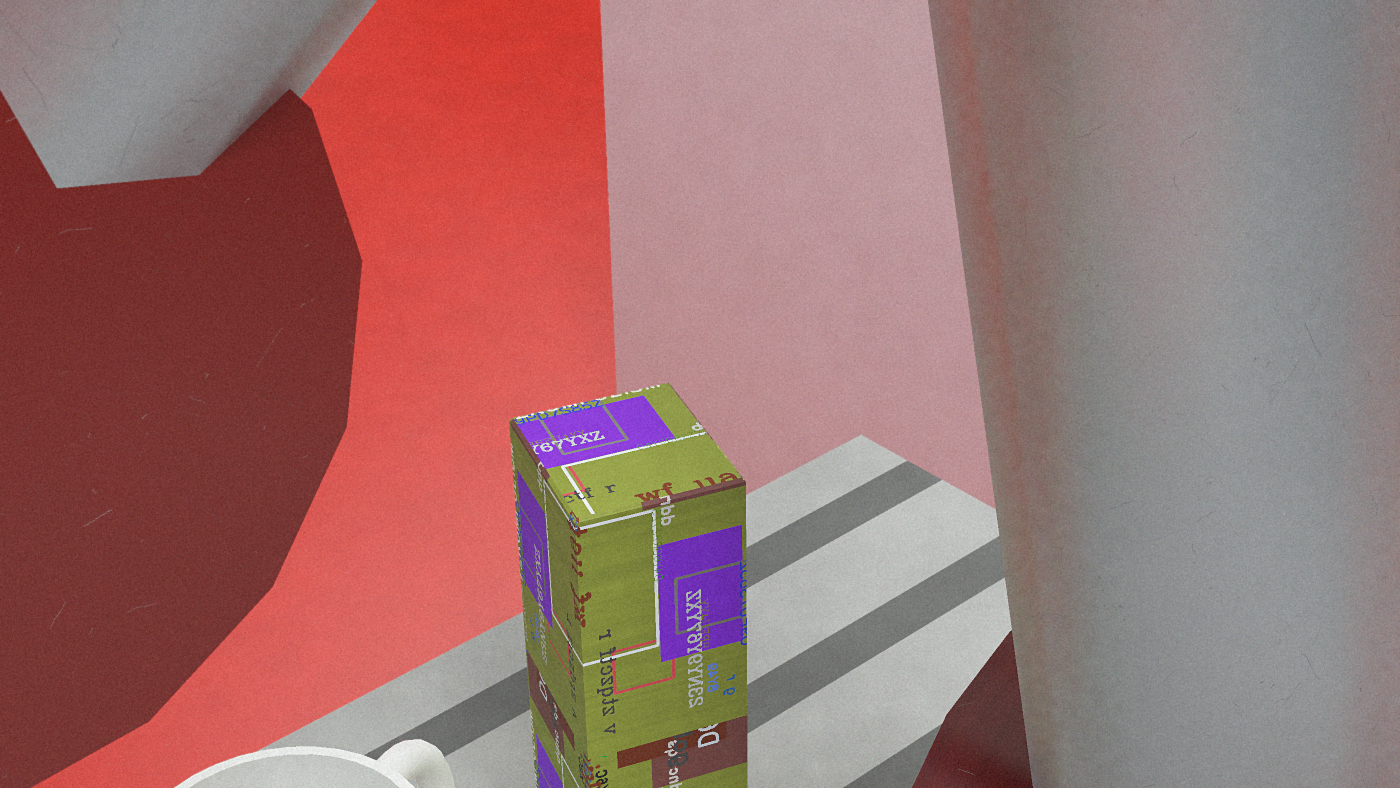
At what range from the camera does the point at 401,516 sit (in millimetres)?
2249

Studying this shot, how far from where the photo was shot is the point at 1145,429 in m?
0.310

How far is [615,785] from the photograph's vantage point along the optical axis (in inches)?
20.49

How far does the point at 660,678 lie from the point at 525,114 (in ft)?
8.663

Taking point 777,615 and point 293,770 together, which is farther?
point 777,615

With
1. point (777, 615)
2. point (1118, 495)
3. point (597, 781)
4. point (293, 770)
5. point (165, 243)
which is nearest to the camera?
point (165, 243)

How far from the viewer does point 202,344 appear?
251 mm

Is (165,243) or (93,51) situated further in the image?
(165,243)

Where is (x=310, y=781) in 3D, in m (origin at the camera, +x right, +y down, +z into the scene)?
(-0.102, 0.101, 0.567)

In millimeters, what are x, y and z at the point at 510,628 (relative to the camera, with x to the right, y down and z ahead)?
(-65, 81, 751)

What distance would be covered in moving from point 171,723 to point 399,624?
0.238 m

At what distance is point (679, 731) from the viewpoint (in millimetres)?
520

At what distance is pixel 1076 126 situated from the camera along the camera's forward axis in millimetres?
278

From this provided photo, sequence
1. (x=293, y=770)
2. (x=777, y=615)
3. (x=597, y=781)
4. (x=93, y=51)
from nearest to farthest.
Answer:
(x=93, y=51)
(x=597, y=781)
(x=293, y=770)
(x=777, y=615)

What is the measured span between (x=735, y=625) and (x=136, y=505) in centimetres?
27.2

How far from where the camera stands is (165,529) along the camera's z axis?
0.257m

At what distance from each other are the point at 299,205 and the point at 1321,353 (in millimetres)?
139

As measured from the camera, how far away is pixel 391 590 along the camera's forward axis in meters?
2.141

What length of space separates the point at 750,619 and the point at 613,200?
1.460 metres

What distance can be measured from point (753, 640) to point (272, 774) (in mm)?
220

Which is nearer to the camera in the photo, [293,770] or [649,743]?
[649,743]

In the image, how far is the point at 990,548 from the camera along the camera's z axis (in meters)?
0.786

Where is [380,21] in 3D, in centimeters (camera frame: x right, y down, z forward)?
(-50.0, -58.3, 340.5)
